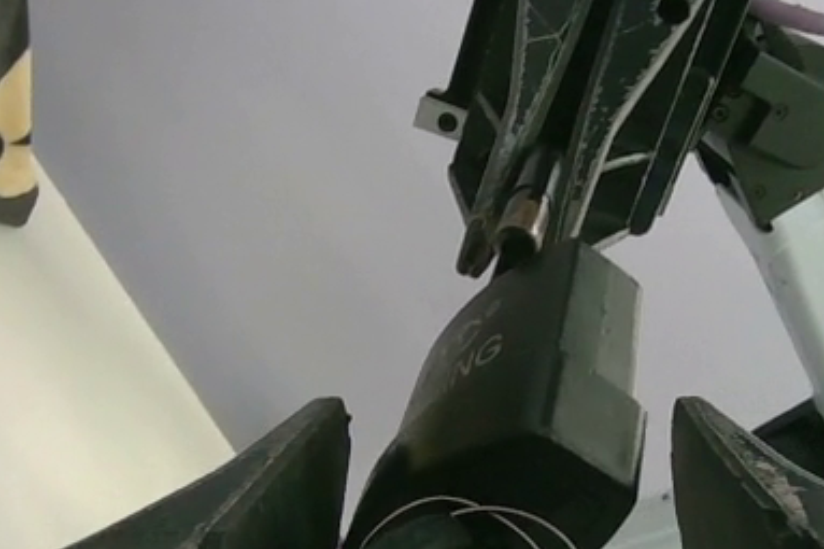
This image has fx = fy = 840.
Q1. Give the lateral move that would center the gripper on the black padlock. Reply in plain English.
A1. With respect to the gripper tips, the lateral displacement of the black padlock is 0.3 centimetres to the right.

